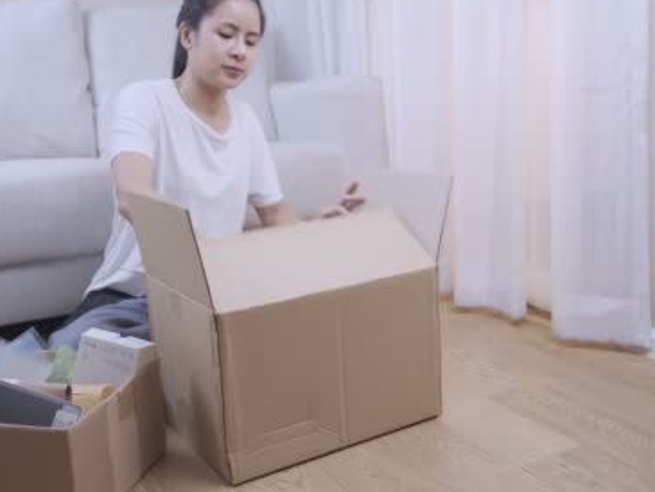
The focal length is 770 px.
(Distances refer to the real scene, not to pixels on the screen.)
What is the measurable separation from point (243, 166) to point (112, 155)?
24 centimetres

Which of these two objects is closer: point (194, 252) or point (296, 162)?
point (194, 252)

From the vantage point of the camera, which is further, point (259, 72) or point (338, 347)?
point (259, 72)

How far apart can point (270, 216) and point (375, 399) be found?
0.50 metres

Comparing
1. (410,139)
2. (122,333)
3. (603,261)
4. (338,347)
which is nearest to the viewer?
(338,347)

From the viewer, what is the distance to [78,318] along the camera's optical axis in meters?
1.34

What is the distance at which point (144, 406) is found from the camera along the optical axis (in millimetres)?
1041

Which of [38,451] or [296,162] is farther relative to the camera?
[296,162]

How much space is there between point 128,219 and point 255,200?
0.28 meters

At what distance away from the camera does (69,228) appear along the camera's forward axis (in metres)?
1.60

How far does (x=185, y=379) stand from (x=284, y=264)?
0.22 meters

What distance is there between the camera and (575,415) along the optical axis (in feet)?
4.01

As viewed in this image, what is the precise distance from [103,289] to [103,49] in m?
0.98

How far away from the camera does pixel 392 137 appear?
6.78 ft

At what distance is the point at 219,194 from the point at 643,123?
0.78 metres

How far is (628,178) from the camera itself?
1446 millimetres

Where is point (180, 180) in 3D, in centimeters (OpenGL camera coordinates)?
(-26, 11, -132)

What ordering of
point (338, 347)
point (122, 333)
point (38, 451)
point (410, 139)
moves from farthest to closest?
1. point (410, 139)
2. point (122, 333)
3. point (338, 347)
4. point (38, 451)

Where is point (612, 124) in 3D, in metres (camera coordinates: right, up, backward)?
(0.53, 0.23, -1.44)

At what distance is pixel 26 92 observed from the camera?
1942 millimetres

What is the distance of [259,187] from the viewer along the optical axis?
57.2 inches

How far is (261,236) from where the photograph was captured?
1.04m

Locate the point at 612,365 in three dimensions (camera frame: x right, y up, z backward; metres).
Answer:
(0.52, -0.22, -1.44)
